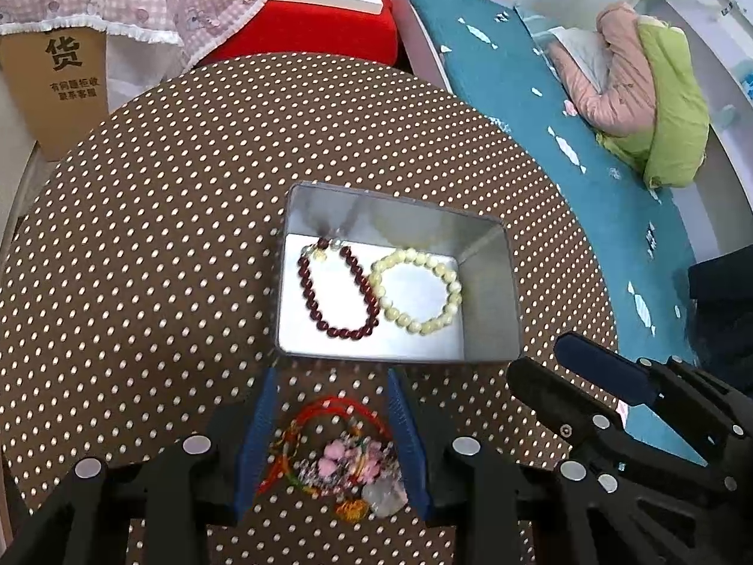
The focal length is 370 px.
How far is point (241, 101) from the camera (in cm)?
28.6
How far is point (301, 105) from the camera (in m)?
0.298
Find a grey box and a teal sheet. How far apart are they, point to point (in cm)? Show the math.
Grey box: pixel (375, 223), depth ≈ 23.1 cm
Teal sheet: pixel (495, 66), depth ≈ 90.2 cm
Gap in the image plane ≈ 78.8 cm
Depth gap = 90.2 - 23.1 = 67.1 cm
Total distance = sqrt(gap in the image plane^2 + depth gap^2) = sqrt(78.8^2 + 67.1^2) = 103.5 cm
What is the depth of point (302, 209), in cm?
21.6
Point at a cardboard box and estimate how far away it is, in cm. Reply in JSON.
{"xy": [54, 71], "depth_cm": 60.3}
